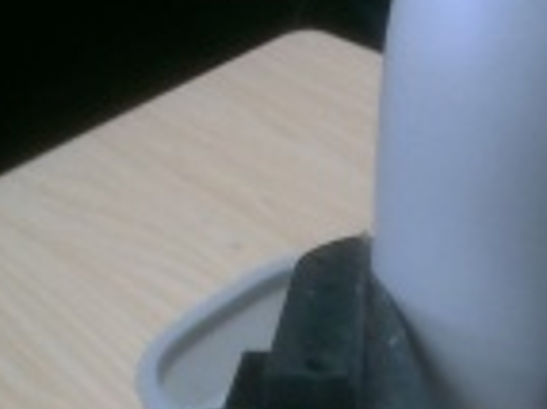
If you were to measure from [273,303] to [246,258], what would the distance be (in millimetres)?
188

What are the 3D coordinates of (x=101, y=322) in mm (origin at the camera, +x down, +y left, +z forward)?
(61, 86, 438)

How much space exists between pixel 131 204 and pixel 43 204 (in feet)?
0.194

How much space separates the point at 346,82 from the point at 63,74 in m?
0.487

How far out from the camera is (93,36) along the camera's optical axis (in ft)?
3.269

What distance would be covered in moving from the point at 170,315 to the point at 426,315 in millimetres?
354

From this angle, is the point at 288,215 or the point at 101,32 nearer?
the point at 288,215

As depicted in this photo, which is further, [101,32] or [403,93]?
[101,32]

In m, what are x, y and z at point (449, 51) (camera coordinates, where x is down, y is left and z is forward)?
(-0.015, -0.017, 0.081)

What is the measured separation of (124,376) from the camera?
1.323 ft

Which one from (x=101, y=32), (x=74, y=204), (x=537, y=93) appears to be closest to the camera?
(x=537, y=93)

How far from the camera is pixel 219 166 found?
1.752ft

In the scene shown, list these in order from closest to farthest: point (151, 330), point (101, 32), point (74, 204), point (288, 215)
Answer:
point (151, 330), point (288, 215), point (74, 204), point (101, 32)

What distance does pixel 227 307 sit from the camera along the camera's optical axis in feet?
0.865

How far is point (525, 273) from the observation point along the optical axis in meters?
0.082

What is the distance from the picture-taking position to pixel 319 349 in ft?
0.250

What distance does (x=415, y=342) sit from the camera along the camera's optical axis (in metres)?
0.087

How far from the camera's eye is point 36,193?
0.546 metres

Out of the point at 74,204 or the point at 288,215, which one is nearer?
the point at 288,215

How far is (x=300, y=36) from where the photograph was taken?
0.657 meters

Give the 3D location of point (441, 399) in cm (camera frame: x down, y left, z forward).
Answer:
(2.1, -1.8, 8.7)

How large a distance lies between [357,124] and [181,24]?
0.591 metres
